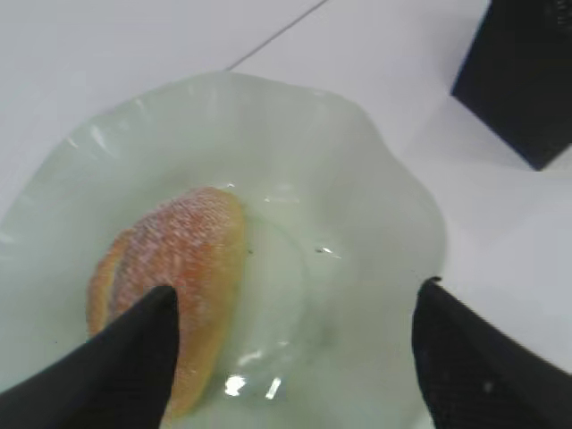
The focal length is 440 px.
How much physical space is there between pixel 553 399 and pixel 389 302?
17.0 centimetres

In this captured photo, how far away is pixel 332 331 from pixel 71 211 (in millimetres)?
150

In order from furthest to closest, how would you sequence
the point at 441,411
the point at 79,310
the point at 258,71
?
the point at 258,71, the point at 79,310, the point at 441,411

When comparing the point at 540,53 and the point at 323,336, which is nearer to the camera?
the point at 540,53

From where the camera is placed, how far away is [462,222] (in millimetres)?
244

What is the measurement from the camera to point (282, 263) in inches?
9.84

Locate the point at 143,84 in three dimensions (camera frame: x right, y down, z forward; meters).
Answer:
(-0.098, -0.079, 0.303)

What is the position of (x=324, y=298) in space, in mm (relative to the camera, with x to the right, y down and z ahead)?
(21, 54, 241)

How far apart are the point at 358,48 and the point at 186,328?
0.668 ft

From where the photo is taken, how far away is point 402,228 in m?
0.247

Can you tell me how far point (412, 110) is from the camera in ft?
0.883

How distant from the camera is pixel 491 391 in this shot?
7.8 centimetres

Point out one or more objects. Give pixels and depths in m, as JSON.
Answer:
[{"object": "bread", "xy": [197, 286], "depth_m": 0.191}, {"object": "plate", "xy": [357, 224], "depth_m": 0.248}]

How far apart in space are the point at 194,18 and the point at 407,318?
0.245 meters

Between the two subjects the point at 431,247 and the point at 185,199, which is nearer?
the point at 185,199

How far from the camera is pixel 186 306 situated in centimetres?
18.8

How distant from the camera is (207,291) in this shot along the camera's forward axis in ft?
0.624

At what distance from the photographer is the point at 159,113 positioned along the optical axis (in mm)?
237
